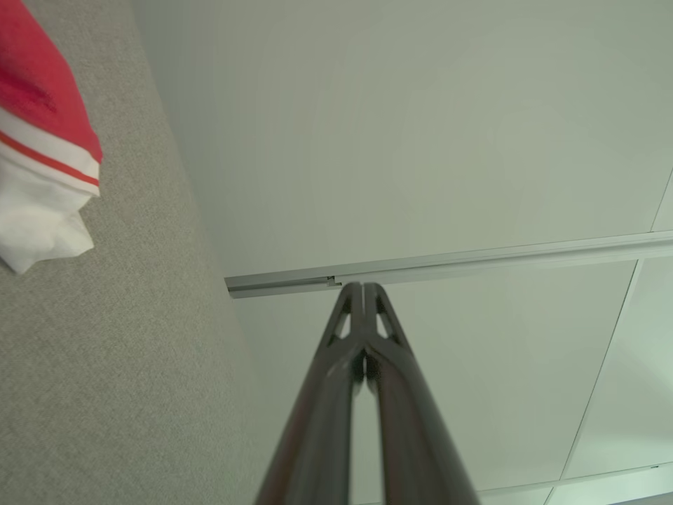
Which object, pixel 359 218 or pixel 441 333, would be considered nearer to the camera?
pixel 359 218

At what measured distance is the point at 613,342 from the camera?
72.0cm

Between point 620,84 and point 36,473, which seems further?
point 620,84

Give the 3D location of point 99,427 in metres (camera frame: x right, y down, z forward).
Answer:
(-0.136, 0.100, 0.207)

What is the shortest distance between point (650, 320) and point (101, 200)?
3.157 feet

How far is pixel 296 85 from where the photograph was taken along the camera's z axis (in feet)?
1.632

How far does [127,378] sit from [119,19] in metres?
0.280

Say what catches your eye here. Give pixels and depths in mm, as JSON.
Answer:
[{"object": "garment", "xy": [12, 176], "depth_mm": 138}]

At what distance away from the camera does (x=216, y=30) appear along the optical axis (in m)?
0.481

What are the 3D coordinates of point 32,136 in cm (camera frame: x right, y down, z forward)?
(-11.4, -4.4, 13.4)

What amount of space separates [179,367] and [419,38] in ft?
1.595

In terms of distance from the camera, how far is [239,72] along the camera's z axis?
1.639ft

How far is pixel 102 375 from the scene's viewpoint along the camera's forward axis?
21.5 centimetres

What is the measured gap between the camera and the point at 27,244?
0.524 ft

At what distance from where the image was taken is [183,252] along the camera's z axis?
0.341 m

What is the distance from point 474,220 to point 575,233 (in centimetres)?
19.8

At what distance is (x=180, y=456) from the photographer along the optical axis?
286 mm
